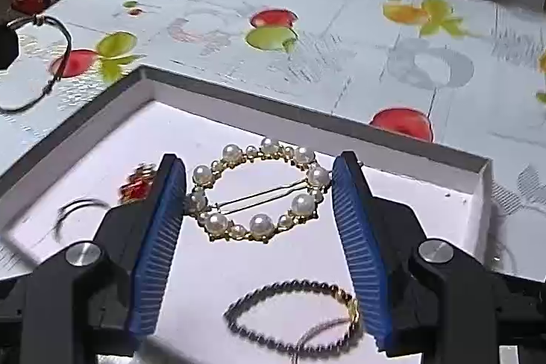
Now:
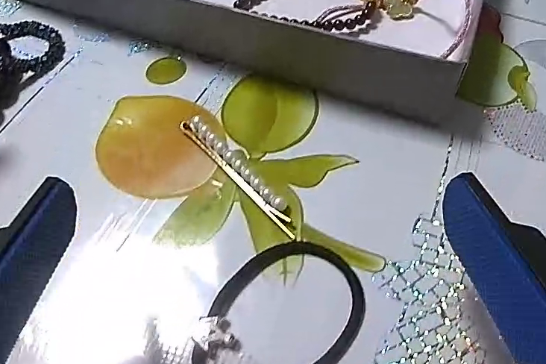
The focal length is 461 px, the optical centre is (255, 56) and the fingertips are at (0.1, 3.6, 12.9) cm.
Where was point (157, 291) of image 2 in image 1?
out of view
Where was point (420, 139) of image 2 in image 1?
out of view
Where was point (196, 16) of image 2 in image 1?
[186, 361]
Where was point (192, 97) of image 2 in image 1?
out of view
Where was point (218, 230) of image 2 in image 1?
out of view
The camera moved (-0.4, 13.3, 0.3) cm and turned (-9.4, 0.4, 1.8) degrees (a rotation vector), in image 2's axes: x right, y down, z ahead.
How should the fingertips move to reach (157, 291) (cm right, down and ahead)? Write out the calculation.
Match in image 1: out of view, so can't triangulate
Depth by eye: about 13.8 cm
Right of the camera: about -3.3 cm
Down from the camera: about 7.9 cm
From the fingertips = (right, down, depth) - fingertips = (-3.3, 7.9, 13.8) - (0.1, 3.6, 12.9) = (-3.4, 4.3, 0.9) cm
Would the fingertips close on that exact spot? no
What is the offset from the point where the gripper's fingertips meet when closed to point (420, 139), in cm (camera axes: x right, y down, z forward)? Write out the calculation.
Match in image 1: out of view, so can't triangulate
Depth by eye: about 17.9 cm
Right of the camera: about 6.8 cm
Down from the camera: about 3.4 cm
From the fingertips = (right, down, depth) - fingertips = (6.8, 3.4, 17.9) - (0.1, 3.6, 12.9) = (6.7, -0.2, 5.0) cm
Would the fingertips close on that exact spot? no
